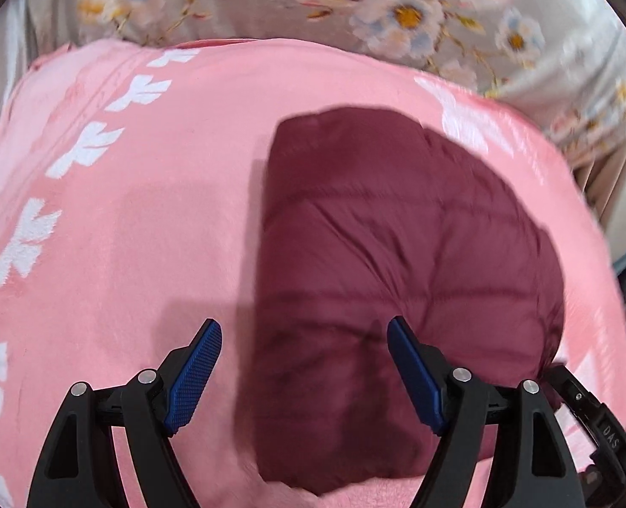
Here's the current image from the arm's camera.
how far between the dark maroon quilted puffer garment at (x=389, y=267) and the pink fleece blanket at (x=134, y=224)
Roughly 21.2cm.
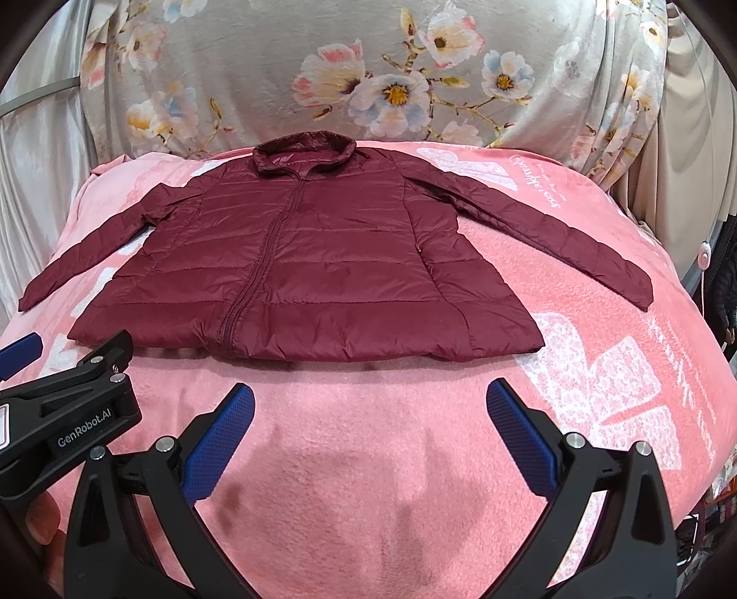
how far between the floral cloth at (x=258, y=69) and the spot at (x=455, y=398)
Roughly 75.6cm.
